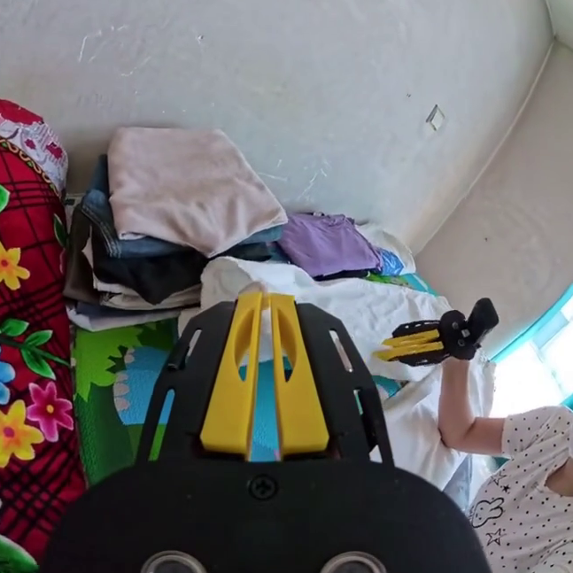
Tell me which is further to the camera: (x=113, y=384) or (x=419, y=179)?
(x=419, y=179)

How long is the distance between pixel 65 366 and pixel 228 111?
820mm

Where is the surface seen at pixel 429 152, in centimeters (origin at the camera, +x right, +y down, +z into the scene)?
(91.1, -84.3, 130.9)

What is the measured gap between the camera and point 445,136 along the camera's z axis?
1249 millimetres

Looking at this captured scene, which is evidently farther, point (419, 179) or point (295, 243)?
point (419, 179)

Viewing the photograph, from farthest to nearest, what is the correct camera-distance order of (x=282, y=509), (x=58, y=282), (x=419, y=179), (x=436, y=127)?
(x=419, y=179)
(x=436, y=127)
(x=58, y=282)
(x=282, y=509)

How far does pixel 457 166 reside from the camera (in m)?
1.565

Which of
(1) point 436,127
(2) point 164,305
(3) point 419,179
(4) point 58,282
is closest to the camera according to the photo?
(4) point 58,282

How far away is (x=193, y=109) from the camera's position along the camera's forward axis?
623 mm

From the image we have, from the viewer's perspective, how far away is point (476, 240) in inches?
77.26

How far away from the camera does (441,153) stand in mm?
1366

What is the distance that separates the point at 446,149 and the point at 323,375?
6.327 ft

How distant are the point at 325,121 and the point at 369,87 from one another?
0.856ft

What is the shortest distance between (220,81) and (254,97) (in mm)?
131

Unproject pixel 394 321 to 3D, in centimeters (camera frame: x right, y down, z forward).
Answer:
(40.6, 13.0, 88.3)

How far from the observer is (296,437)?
0.062m

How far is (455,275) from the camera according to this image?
220.1cm

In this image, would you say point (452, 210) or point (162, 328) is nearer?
point (162, 328)

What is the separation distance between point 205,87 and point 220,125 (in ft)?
0.464

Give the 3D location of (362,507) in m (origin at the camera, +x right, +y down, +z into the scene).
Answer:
(0.018, 0.049, 0.041)

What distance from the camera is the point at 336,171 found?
1122mm

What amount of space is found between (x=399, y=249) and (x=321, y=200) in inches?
22.23

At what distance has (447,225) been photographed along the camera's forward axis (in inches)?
86.00
